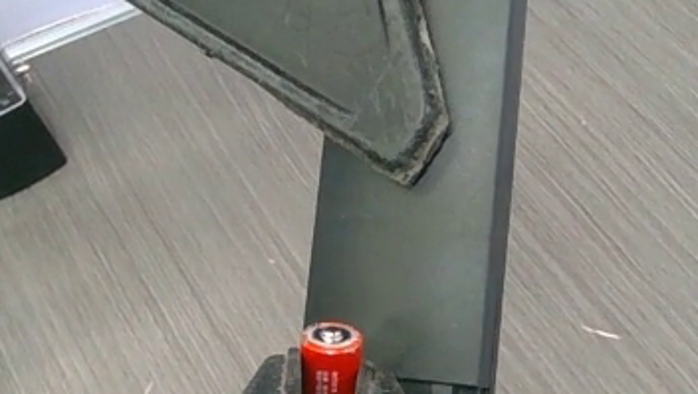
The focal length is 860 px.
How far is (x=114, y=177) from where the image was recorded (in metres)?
0.627

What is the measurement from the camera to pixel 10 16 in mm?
725

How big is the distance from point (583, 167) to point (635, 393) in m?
0.176

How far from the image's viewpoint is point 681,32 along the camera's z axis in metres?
0.707

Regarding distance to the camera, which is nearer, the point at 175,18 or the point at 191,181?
the point at 175,18

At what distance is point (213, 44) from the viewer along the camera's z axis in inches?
6.79

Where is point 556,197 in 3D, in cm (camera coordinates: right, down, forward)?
(14.6, 0.1, 61.1)

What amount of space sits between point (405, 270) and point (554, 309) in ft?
1.377

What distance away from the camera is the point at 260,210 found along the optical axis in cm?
60.8

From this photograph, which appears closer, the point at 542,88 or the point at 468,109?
the point at 468,109

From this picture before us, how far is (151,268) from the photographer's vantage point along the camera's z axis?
1.905 ft

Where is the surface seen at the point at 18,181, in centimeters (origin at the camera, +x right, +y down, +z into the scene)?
(-23.7, -1.1, 61.7)

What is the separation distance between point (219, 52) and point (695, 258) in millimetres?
488

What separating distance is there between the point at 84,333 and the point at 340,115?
0.439m

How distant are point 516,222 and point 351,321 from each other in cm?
45.1

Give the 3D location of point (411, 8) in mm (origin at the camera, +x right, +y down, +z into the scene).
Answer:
(12, -34, 163)

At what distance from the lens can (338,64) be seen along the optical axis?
16.4 cm

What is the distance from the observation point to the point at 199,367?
536 millimetres

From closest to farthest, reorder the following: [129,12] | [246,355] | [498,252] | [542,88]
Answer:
[498,252] → [246,355] → [542,88] → [129,12]

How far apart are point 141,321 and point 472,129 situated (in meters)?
0.436

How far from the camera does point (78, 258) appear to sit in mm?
586

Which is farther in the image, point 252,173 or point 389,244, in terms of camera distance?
point 252,173

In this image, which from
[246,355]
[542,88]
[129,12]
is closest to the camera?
[246,355]
